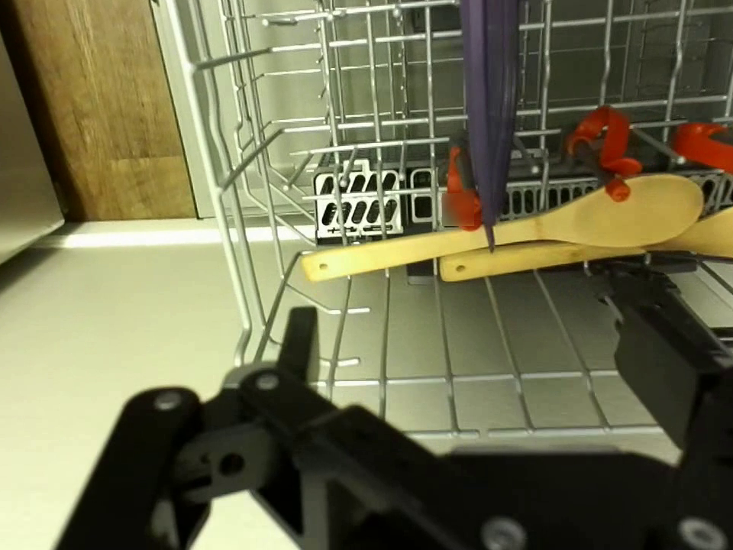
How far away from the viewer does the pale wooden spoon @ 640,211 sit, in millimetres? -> 417 millimetres.
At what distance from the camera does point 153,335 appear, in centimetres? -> 68.0 centimetres.
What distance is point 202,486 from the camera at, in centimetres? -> 11.2 centimetres.
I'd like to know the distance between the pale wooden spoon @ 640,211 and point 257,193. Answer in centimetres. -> 55.4 centimetres.
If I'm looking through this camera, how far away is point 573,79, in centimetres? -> 74.6 centimetres.
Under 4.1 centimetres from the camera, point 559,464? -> Nope.
